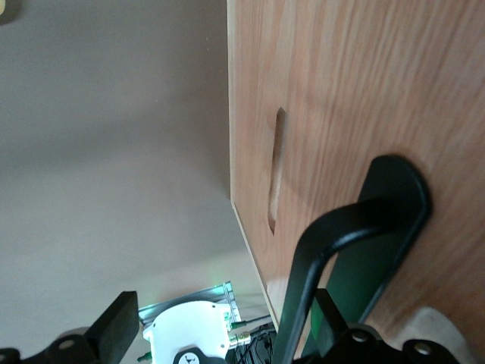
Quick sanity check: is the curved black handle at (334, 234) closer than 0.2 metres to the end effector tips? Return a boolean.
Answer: true
